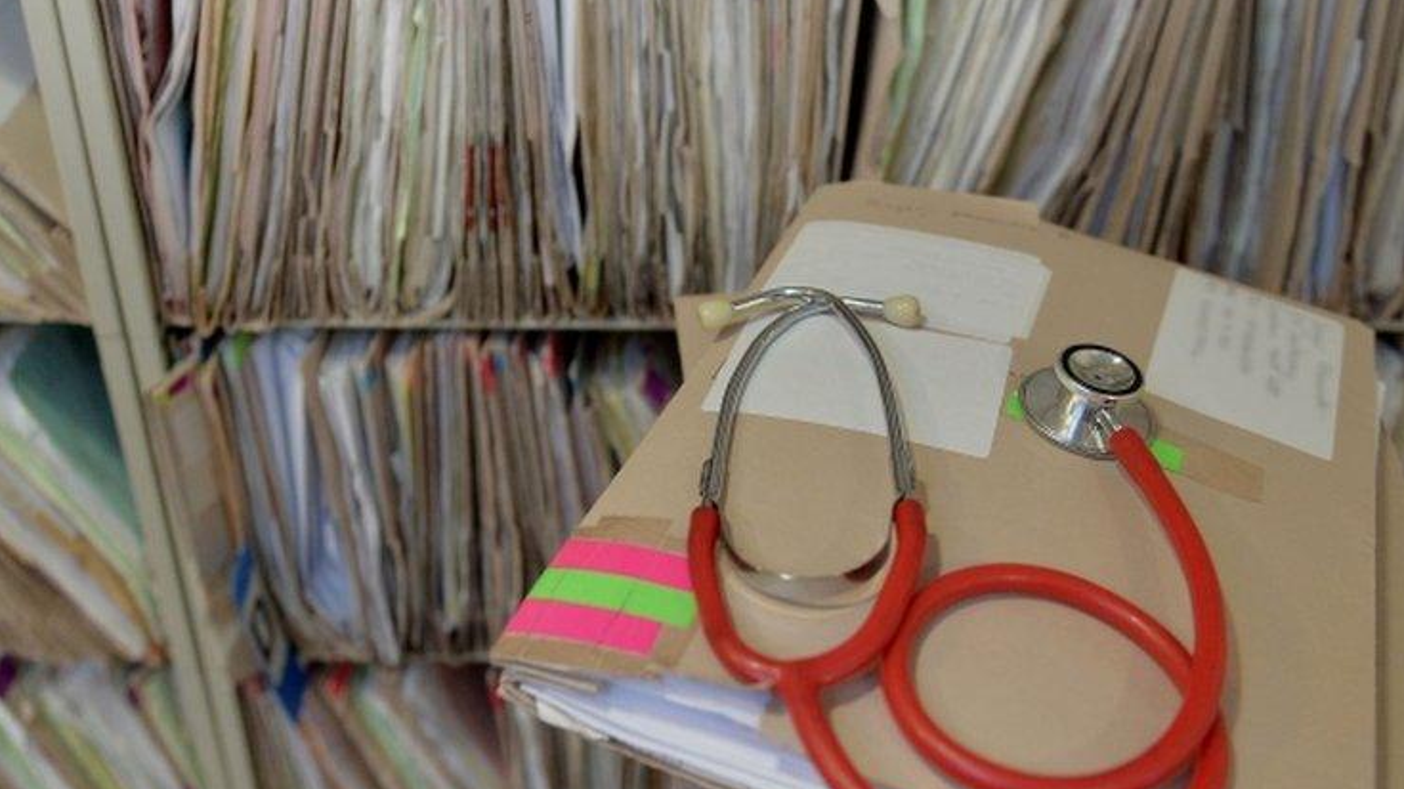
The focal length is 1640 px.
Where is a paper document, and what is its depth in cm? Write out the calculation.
Position in the image: (1250, 362)
Endpoints: (1162, 314), (1336, 409)
Apparent size = √((1336 - 1162)² + (409 - 314)²) = 198 px
Real size ≈ 7.7 cm
Distance = focal length · real size / apparent size = 1640 · 7.7 / 198 = 63.8 cm
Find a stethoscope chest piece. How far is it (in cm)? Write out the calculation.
Position in the image: (1085, 400)
Endpoints: (1019, 400), (1147, 405)
Apparent size = √((1147 - 1019)² + (405 - 400)²) = 128 px
Real size ≈ 4.6 cm
Distance = focal length · real size / apparent size = 1640 · 4.6 / 128 = 58.9 cm
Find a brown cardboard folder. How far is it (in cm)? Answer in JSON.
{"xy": [1091, 535], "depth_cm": 54.9}
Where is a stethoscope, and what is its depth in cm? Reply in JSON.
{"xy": [906, 614], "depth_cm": 51.0}
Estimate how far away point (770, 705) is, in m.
0.499
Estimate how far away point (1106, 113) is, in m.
0.763
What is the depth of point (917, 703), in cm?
48.8
